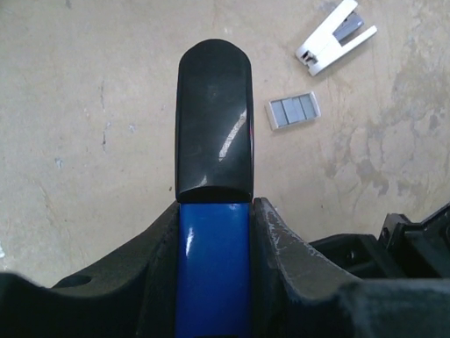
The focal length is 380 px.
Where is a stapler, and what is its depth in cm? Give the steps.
Position in the image: (327, 39)
Opposite edges: (322, 23), (345, 54)
Apparent size = √((345 - 322)² + (54 - 23)²) = 39 px
Actual size ≈ 4.3 cm
Distance from the camera = focal length × actual size / apparent size = 380 × 4.3 / 39 = 41.9 cm
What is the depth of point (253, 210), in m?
0.12
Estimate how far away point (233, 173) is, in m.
0.12
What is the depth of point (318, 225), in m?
0.40
